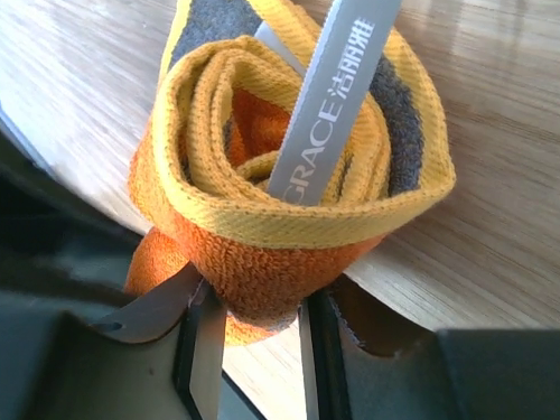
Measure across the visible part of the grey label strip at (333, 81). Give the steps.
True size ≈ 1.2 cm
Opposite edges: (307, 71), (365, 94)
Size in the image = √((365 - 307)² + (94 - 71)²) = 62 px
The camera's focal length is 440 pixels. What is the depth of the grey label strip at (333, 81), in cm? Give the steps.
Distance = focal length · true size / size in the image = 440 · 1.2 / 62 = 8.5 cm
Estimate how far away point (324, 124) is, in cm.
8.5
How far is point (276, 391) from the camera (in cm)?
22.6
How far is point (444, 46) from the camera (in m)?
0.097
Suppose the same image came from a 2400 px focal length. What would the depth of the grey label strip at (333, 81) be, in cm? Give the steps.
Distance = focal length · true size / size in the image = 2400 · 1.2 / 62 = 46.5 cm
